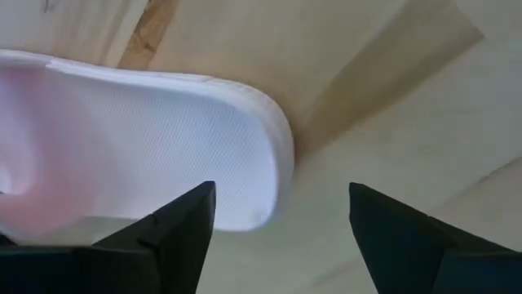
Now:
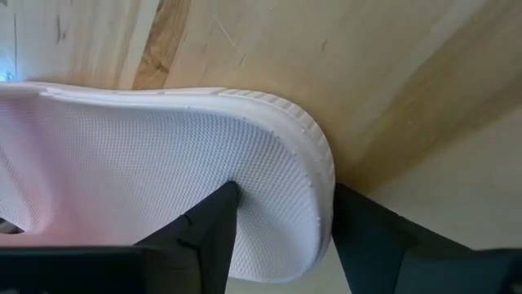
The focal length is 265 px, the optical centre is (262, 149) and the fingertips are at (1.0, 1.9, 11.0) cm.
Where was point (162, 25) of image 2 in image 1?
[153, 12]
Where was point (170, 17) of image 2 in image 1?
[160, 7]
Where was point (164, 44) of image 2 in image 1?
[153, 28]
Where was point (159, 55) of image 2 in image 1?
[147, 37]
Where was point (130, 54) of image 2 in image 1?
[120, 33]
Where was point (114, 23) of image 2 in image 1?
[105, 4]
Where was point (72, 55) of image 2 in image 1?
[60, 27]
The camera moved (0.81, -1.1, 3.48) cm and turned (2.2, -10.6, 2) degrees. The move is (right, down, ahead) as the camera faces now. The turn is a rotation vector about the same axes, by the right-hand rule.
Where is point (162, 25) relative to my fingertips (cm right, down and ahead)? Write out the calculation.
Same point in image 1: (153, 12)
Lens distortion: small
With the camera's turn undone = (153, 12) rotated by (-2.2, 10.6, -2) degrees = (204, 35)
Disparity in x = 204 - 162 = 42 px
Pixels from centre = 204 - 262 = -58 px
Depth = (focal length × move right - pixels from centre × move ahead) / disparity = (265 × 0.81 - (-58) × 3.48) / 42 = (214.65 - (-201.84)) / 42 = 416.49 / 42 = 9.9 cm
Right of the camera = (x - centre x) × depth / focal length = (162 - 262) × 9.9 / 265 = -3.7 cm
Down from the camera = (y - centre y) × depth / focal length = (25 - 149) × 9.9 / 265 = -4.6 cm
Offset = (right, down, depth) - fingertips = (-3.7, -4.6, 9.9) - (1.0, 1.9, 11.0) = (-4.7, -6.5, -1.1) cm
Between the fingers? no
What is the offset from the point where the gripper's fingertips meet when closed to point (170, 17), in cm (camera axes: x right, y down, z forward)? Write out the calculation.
Same point in image 1: (160, 7)
Lens distortion: small
With the camera's turn undone = (160, 7) rotated by (-2.2, 10.6, -2) degrees = (210, 29)
Disparity in x = 210 - 170 = 40 px
Pixels from centre = 210 - 262 = -52 px
Depth = (focal length × move right - pixels from centre × move ahead) / disparity = (265 × 0.81 - (-52) × 3.48) / 40 = (214.65 - (-180.96)) / 40 = 395.61 / 40 = 9.9 cm
Right of the camera = (x - centre x) × depth / focal length = (170 - 262) × 9.9 / 265 = -3.4 cm
Down from the camera = (y - centre y) × depth / focal length = (17 - 149) × 9.9 / 265 = -4.9 cm
Offset = (right, down, depth) - fingertips = (-3.4, -4.9, 9.9) - (1.0, 1.9, 11.0) = (-4.4, -6.8, -1.1) cm
Between the fingers? no
